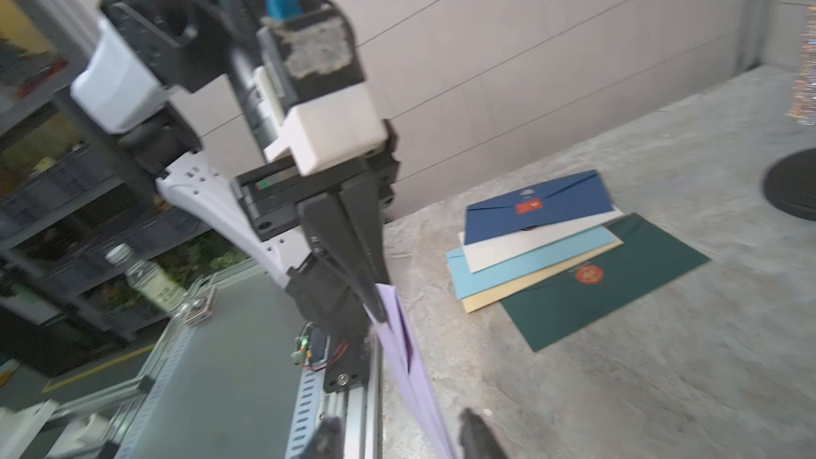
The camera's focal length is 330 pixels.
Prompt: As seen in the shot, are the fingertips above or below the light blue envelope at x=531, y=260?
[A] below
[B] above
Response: [A] below

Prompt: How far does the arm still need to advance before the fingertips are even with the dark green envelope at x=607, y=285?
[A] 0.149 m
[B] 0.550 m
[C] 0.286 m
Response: [C] 0.286 m

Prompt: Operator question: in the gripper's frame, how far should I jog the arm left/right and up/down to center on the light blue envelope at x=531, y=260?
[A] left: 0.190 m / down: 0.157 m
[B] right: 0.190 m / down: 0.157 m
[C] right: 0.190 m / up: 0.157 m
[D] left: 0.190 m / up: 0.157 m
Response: [B] right: 0.190 m / down: 0.157 m

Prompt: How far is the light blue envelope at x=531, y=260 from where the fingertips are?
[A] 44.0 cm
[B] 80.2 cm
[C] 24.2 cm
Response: [A] 44.0 cm

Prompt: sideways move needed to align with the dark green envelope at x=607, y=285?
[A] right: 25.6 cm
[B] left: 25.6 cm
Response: [A] right: 25.6 cm

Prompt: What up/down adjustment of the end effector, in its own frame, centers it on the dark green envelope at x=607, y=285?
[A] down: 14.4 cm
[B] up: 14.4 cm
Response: [A] down: 14.4 cm

